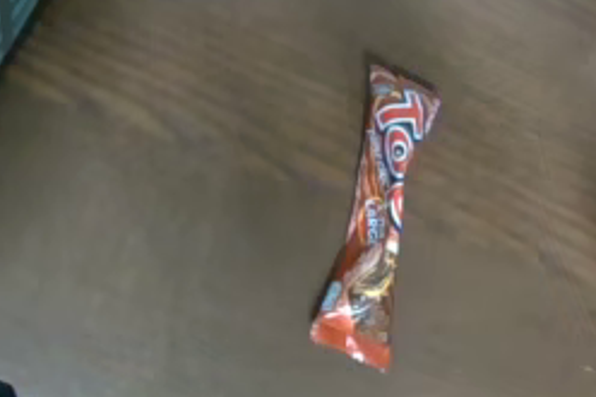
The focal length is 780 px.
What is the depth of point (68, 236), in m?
0.438
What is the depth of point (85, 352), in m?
0.422
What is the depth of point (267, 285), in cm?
46.1
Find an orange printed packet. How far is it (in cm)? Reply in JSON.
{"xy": [349, 328], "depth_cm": 45.4}
